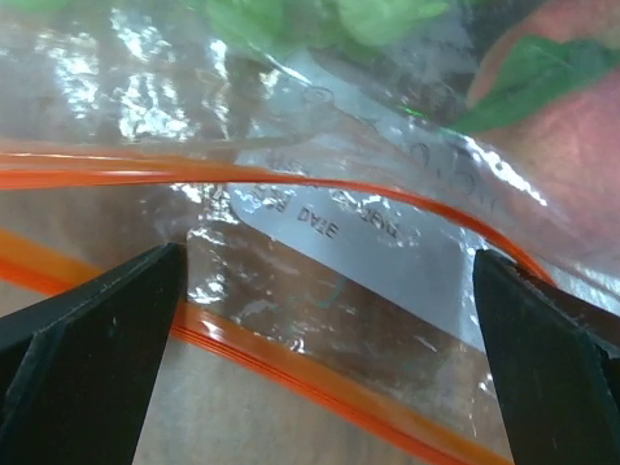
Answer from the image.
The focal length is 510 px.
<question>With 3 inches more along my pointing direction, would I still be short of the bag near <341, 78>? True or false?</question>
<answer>False.</answer>
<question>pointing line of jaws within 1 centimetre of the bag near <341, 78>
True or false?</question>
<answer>False.</answer>
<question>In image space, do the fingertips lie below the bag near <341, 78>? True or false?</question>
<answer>True.</answer>
